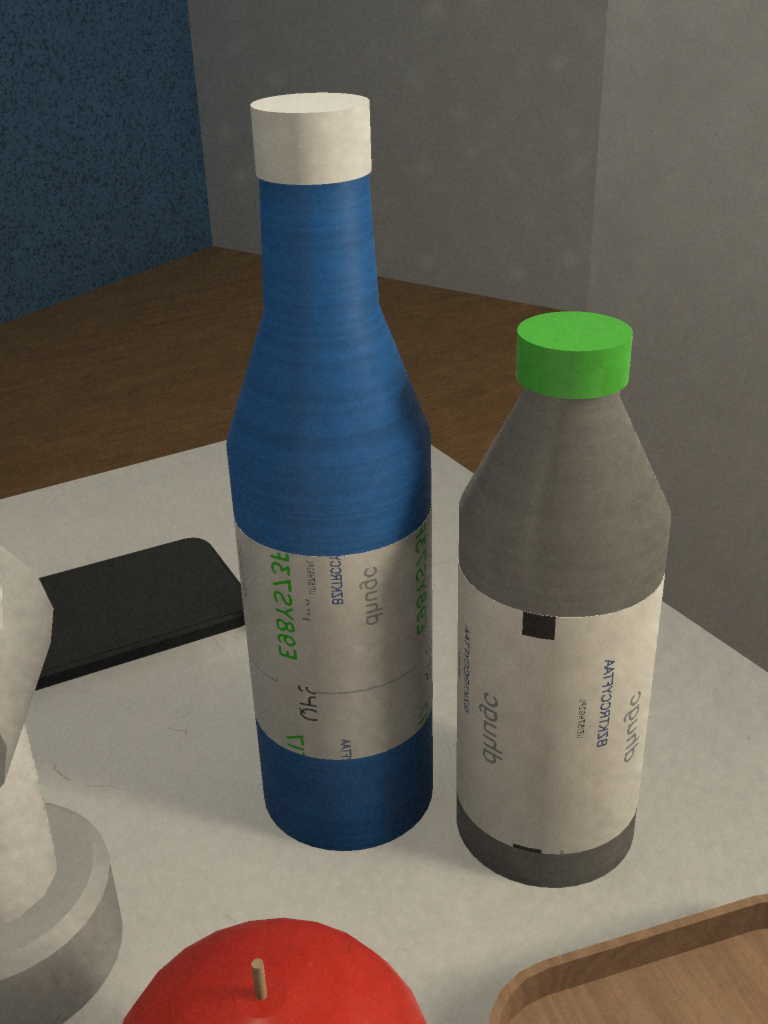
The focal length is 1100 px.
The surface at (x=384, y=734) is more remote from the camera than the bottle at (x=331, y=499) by 1.8 inches.
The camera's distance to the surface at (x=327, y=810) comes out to 14.0 inches.
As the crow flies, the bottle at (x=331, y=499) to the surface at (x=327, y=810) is 4.5 inches.
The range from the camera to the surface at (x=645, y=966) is 12.6 inches.
